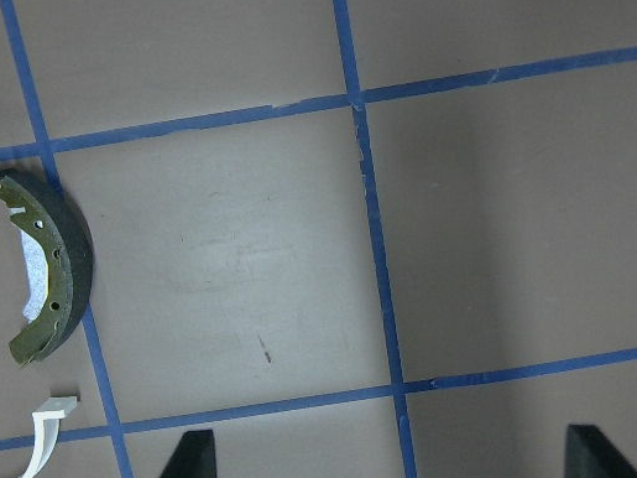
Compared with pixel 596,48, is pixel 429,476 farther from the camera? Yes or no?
Yes.
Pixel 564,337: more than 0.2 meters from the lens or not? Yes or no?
Yes.
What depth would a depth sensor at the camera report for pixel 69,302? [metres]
Approximately 0.448 meters.
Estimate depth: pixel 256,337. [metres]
Approximately 0.472 meters.
